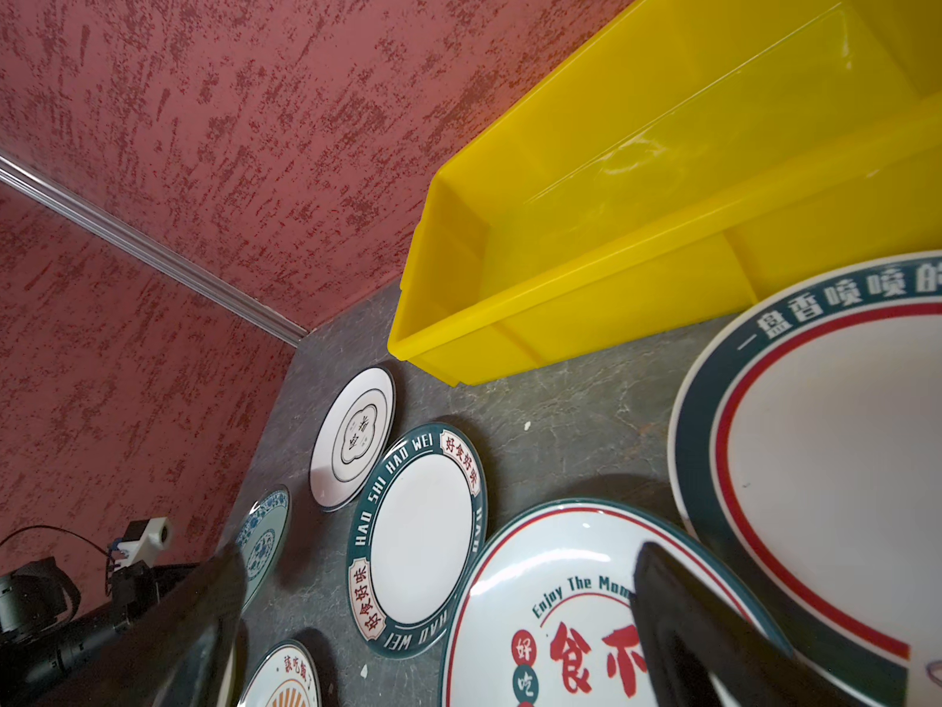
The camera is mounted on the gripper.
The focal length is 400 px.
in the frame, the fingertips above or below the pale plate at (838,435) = below
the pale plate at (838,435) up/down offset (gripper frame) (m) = down by 0.031
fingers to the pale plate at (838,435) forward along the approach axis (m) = 0.089
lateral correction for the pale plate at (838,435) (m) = right by 0.191
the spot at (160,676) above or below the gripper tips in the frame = below
